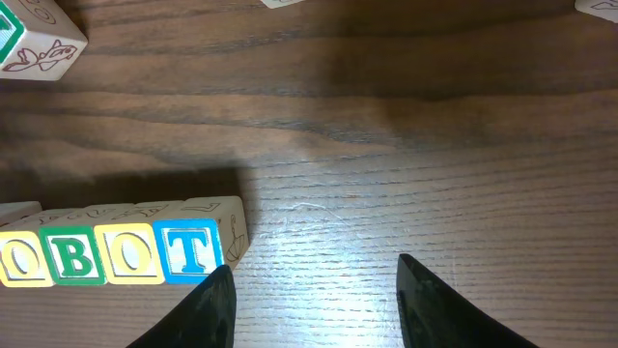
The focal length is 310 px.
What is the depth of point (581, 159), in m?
0.128
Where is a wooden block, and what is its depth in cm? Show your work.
Position in the image: (200, 231)
Opposite edges: (159, 249), (245, 228)
Span in the image = sqrt((245 - 159)^2 + (249 - 228)^2) = 89 px
True span: about 3.9 cm
Depth = focal length * true span / span in the image = 310 * 3.9 / 89 = 13.6 cm
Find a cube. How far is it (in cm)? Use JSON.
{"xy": [126, 235], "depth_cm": 13.7}
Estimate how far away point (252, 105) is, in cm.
14.5
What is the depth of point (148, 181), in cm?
16.3
